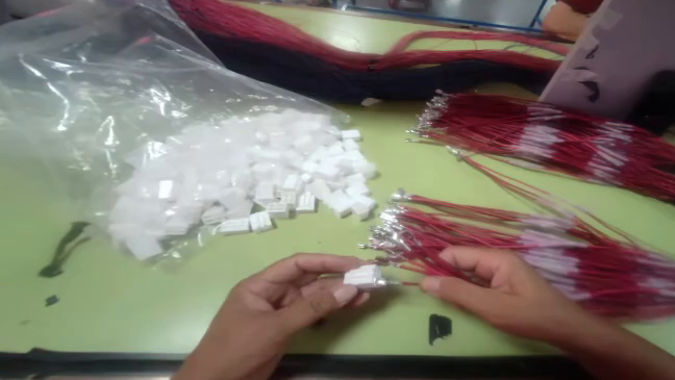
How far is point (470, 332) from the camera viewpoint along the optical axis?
309 millimetres

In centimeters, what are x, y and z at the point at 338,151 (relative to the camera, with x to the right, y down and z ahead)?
(0.3, -6.9, 45.4)

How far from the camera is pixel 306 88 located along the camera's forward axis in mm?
580

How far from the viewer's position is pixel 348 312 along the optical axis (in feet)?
1.107

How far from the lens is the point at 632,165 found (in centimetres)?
38.4

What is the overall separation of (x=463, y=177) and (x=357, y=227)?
171 millimetres

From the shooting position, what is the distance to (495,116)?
46.9 centimetres

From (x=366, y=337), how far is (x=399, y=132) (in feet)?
1.138

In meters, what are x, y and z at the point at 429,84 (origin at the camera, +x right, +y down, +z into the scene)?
(0.161, -0.248, 0.548)

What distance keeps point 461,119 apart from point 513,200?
0.191 metres

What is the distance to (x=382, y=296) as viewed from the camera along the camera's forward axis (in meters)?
0.343

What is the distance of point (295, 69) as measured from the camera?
23.19 inches

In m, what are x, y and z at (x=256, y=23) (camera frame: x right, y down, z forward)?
(-0.173, -0.485, 0.745)

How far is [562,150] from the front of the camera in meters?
0.416

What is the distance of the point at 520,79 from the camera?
0.550 m

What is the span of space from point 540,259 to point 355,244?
0.639ft
